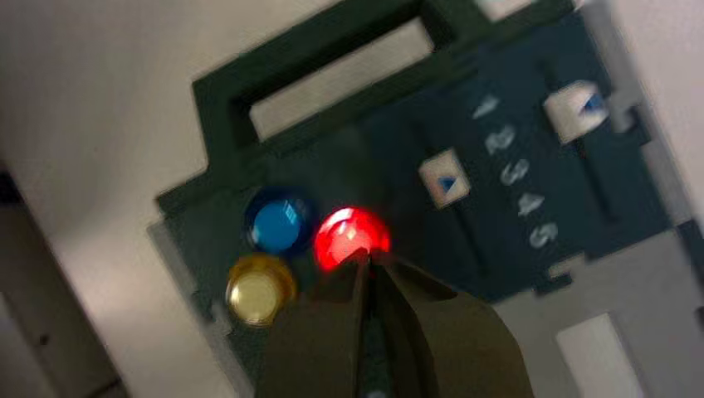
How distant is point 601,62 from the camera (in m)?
0.14

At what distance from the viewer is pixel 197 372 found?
0.864 feet

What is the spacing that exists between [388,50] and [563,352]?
0.19 meters

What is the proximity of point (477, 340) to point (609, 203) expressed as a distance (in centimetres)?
11.3

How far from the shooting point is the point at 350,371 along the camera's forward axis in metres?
0.07

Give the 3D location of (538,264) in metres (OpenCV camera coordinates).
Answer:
(0.082, 0.027, 0.150)

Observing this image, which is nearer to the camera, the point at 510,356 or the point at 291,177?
the point at 510,356

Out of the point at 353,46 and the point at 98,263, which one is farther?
the point at 98,263

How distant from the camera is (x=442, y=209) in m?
0.15

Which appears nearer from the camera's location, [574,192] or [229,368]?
[574,192]

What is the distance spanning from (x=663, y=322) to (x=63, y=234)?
1.196 ft

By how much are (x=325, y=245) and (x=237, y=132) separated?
6.4cm

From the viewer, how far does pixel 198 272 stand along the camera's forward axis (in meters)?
0.16

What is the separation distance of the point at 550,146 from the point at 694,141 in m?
0.16

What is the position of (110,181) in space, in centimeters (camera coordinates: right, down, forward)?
(-17.0, -1.4, 25.2)

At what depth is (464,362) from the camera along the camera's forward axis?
0.07m

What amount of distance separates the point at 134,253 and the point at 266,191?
16.4cm

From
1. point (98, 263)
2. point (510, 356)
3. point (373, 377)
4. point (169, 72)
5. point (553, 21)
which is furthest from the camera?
point (98, 263)

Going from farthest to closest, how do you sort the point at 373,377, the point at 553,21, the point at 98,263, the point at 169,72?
the point at 98,263 > the point at 169,72 > the point at 373,377 > the point at 553,21

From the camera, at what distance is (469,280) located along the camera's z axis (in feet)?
0.50

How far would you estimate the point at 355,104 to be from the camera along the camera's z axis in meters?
0.15

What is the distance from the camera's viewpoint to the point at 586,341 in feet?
0.50

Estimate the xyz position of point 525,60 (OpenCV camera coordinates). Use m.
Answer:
(0.072, -0.057, 0.141)
